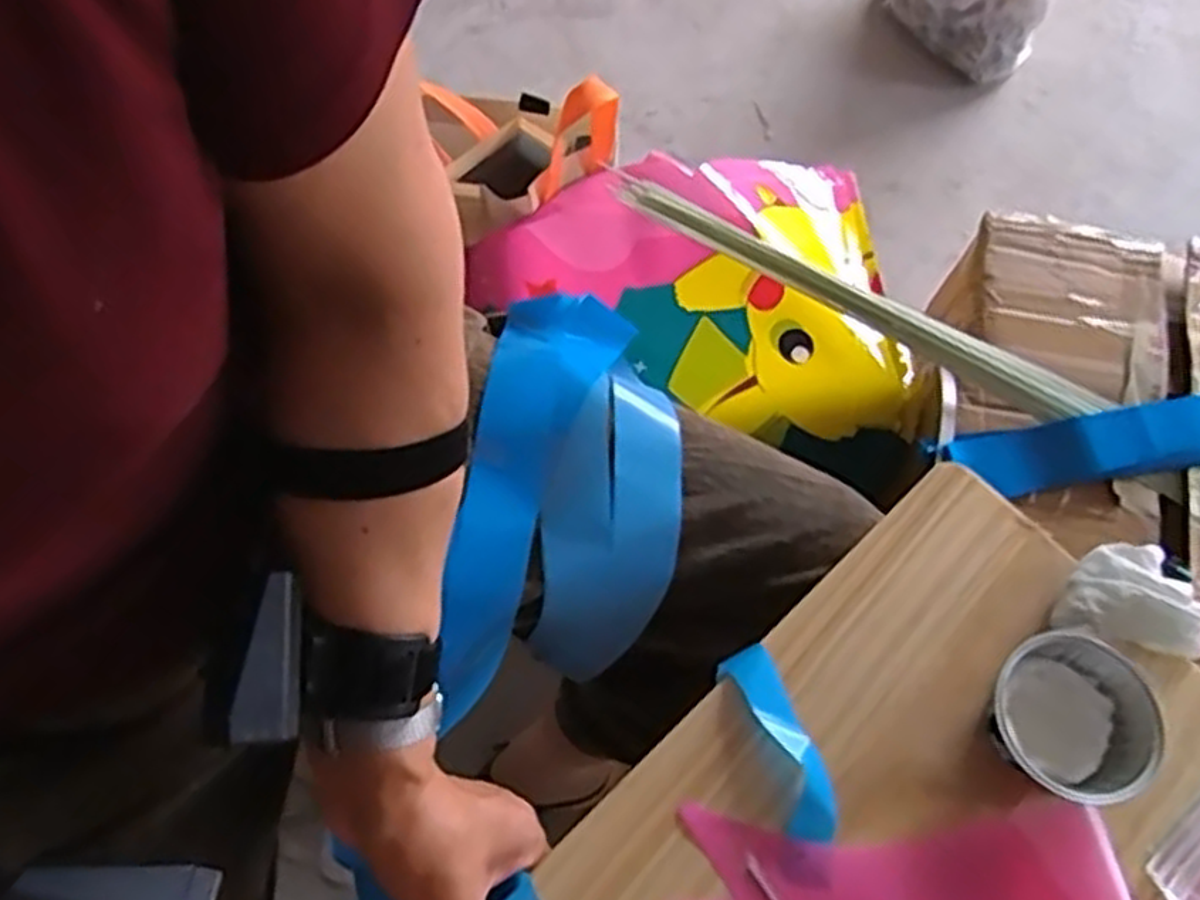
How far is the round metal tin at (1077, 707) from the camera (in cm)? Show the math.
Endpoints: (1077, 630), (1077, 803)
Real size ≈ 8.8 cm
Apparent size = 803 − 630 = 173 px
Focal length ≈ 960 px
Depth = focal length × real size / apparent size = 960 × 8.8 / 173 = 48.8 cm
